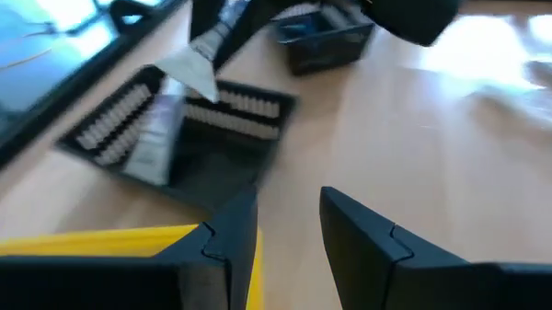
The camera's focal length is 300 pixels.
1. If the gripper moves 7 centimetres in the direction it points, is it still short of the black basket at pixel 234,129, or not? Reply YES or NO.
YES
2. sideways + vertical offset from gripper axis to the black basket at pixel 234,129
It's 3.5 centimetres left and 2.3 centimetres down.
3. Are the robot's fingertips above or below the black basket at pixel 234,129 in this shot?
The robot's fingertips appear below the black basket at pixel 234,129 in the shot.
